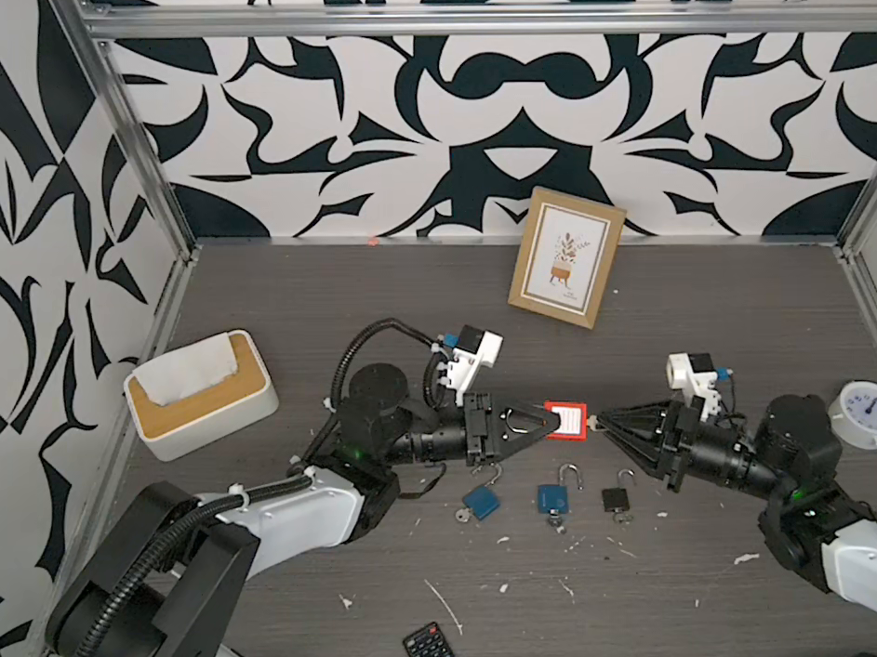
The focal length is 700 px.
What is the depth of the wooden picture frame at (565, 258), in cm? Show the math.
True span: about 15.3 cm
Edge pixels: (517, 246), (613, 270)
Apparent span = sqrt((613 - 517)^2 + (270 - 246)^2) = 99 px
Depth = focal length * true span / apparent span = 700 * 15.3 / 99 = 108.2 cm
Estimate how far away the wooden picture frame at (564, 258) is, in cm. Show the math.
True span: about 19.8 cm
Edge pixels: (549, 320), (580, 197)
Apparent span = sqrt((580 - 549)^2 + (320 - 197)^2) = 127 px
Depth = focal length * true span / apparent span = 700 * 19.8 / 127 = 109.1 cm
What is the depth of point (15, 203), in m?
0.85
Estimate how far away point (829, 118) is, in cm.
110.9
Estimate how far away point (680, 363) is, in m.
0.78
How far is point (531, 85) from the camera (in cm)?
106.3
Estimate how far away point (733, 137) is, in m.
1.14
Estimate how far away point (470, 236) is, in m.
1.28
